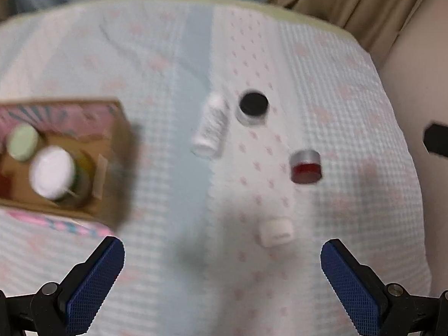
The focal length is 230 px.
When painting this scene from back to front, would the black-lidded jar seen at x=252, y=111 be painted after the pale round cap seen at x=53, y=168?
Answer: no
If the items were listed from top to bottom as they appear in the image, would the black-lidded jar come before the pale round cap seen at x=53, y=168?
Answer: yes
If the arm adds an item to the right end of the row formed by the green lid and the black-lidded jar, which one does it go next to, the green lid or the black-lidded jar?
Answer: the black-lidded jar
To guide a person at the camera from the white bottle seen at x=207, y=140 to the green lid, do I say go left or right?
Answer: left
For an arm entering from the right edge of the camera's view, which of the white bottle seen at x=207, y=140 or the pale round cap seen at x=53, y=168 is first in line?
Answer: the white bottle
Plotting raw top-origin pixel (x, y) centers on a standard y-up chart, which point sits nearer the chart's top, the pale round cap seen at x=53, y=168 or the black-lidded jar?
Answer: the pale round cap
